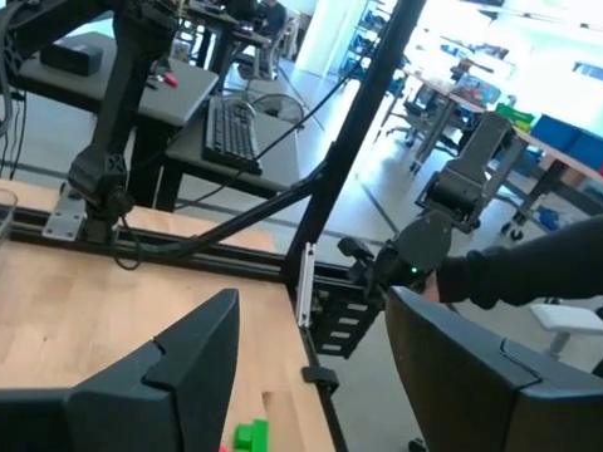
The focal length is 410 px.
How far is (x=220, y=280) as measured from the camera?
73.9 cm

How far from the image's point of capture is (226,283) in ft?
2.424

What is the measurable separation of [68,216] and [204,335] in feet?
2.365

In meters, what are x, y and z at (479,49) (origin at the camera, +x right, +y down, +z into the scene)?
(2.103, -2.102, 4.998)

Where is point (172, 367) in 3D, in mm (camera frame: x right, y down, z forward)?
(-20, 22, 63)

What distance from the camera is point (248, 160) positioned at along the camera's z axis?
3.283ft

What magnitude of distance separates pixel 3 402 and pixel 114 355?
0.562 metres

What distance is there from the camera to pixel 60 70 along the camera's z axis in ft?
3.009

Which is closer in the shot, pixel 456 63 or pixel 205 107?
pixel 205 107

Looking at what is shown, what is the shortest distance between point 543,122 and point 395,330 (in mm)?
4012

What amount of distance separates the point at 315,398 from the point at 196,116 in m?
0.888

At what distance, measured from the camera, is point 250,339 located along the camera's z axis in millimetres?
645

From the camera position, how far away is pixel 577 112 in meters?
4.727

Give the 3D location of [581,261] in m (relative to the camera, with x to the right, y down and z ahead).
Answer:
(0.367, 0.048, 0.560)

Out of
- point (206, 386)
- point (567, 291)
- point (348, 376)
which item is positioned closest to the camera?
point (206, 386)

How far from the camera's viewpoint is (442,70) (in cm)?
486.3

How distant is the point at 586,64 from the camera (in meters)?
4.795

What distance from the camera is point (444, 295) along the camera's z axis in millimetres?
610

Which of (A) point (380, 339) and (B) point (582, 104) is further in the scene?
(B) point (582, 104)

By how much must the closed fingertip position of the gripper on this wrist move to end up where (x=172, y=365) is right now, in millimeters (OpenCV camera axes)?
(-22, 2, -47)

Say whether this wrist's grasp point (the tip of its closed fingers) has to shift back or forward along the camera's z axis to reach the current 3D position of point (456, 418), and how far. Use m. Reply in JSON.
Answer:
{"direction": "back", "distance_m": 0.036}

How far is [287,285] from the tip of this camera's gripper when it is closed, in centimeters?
69.8

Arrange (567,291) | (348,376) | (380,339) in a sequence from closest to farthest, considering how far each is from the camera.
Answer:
(567,291) < (348,376) < (380,339)

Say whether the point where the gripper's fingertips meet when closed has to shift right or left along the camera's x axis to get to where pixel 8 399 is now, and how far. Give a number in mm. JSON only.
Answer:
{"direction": "left", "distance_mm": 27}

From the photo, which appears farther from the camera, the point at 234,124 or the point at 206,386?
the point at 234,124

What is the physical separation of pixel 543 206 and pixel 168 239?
12.511ft

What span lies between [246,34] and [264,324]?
122.77 inches
